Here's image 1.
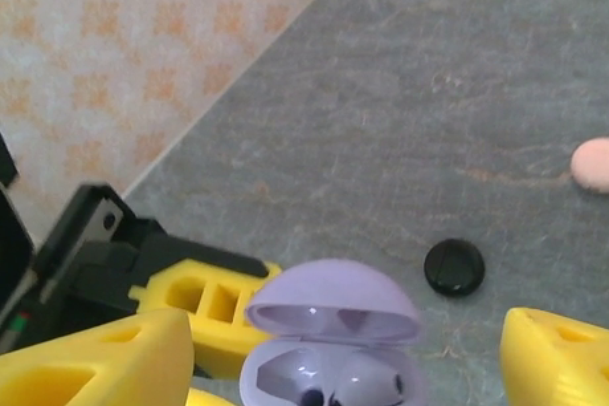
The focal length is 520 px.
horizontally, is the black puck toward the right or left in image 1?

Right.

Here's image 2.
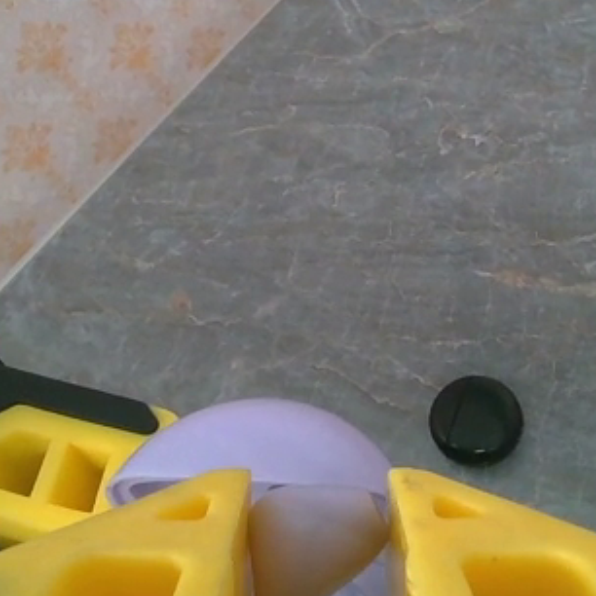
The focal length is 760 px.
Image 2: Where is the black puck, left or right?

Right.

